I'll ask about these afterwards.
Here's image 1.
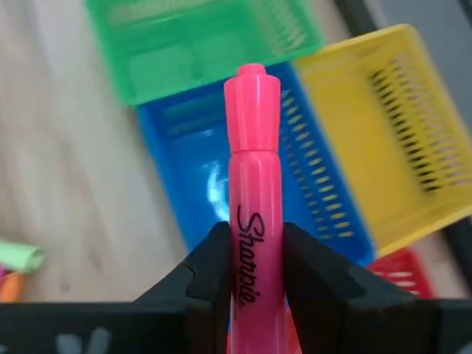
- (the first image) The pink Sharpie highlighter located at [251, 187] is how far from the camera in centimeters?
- 9.4 cm.
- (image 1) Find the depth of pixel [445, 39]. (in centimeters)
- 136.5 cm.
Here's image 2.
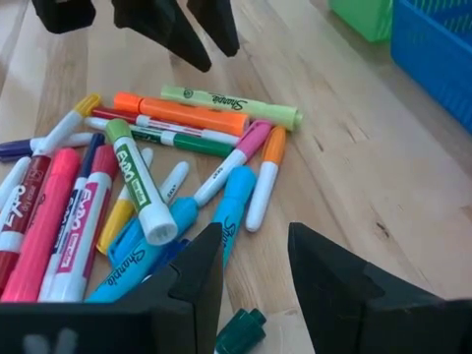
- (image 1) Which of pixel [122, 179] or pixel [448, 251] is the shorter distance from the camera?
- Pixel [122, 179].
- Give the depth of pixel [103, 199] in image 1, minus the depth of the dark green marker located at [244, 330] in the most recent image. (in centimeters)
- 8.7 cm.
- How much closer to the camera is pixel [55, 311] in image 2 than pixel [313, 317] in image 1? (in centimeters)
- 4.0 cm.
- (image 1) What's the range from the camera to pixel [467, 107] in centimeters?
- 130.2 cm.
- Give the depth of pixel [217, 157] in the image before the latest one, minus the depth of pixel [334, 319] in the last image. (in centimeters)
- 19.3 cm.
